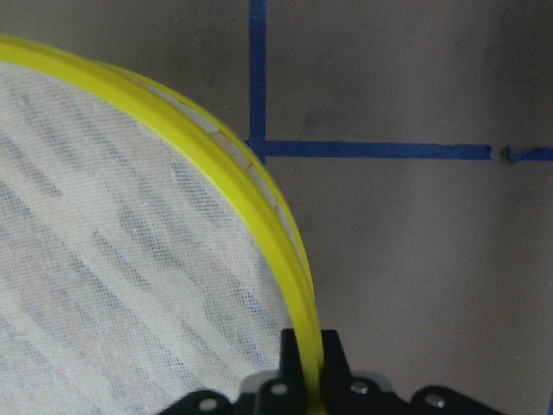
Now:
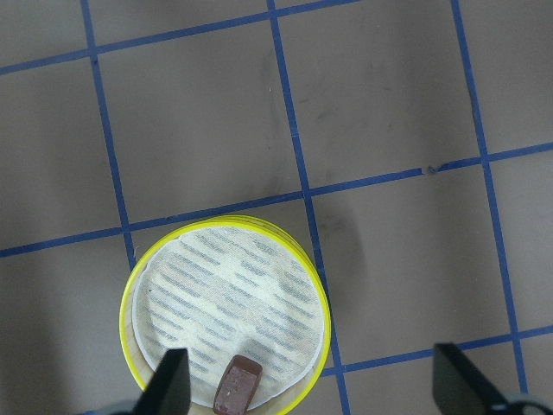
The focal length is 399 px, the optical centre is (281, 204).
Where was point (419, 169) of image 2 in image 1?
[486, 149]
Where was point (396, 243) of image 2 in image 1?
[404, 275]
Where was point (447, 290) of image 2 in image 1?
[466, 368]
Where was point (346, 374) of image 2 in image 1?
out of view
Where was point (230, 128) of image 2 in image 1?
out of view
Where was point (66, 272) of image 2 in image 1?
out of view
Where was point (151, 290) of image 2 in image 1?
out of view
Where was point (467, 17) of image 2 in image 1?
out of view
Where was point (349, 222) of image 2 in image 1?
[329, 222]
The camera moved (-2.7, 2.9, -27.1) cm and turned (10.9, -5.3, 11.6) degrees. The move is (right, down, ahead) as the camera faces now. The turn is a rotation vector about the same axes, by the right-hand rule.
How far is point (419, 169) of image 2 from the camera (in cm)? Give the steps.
Match in image 1: (486, 149)
Lens distortion: small
With the camera's turn undone = (486, 149) rotated by (-10.9, 5.3, -11.6) degrees = (522, 179)
Shift in x = 522 − 419 = 103 px
Pixels from centre = 522 − 281 = 241 px
Depth = (focal length × move right − pixels from centre × move ahead) ÷ shift = (399 × (-2.7) − 241 × (-27.1)) ÷ 103 = (-1077.3 − (-6531.1)) ÷ 103 = 5453.8 ÷ 103 = 52.9 cm
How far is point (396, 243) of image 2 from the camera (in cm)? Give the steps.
Match in image 1: (404, 275)
Lens distortion: small
With the camera's turn undone = (404, 275) rotated by (-10.9, 5.3, -11.6) degrees = (474, 328)
Shift in y = 328 − 243 = 85 px
Pixels from centre = 328 − 204 = 124 px
Depth = (focal length × move down − pixels from centre × move ahead) ÷ shift = (399 × 2.9 − 124 × (-27.1)) ÷ 85 = (1157.1 − (-3360.4)) ÷ 85 = 4517.5 ÷ 85 = 53.1 cm
